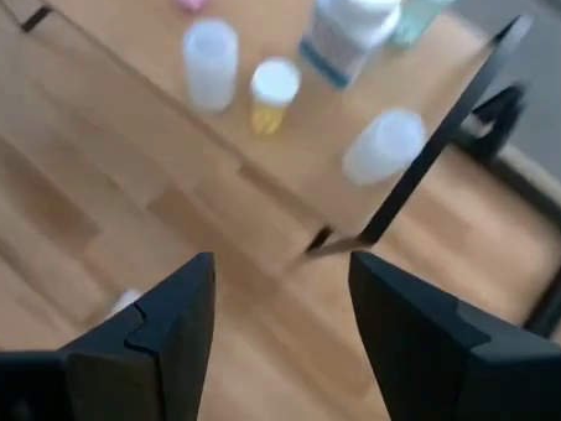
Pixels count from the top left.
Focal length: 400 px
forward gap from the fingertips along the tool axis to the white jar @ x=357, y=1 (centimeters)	14
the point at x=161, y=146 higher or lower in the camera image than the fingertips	higher
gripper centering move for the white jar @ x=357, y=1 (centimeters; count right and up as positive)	(5, 8)
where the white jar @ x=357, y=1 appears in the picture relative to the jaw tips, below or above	above
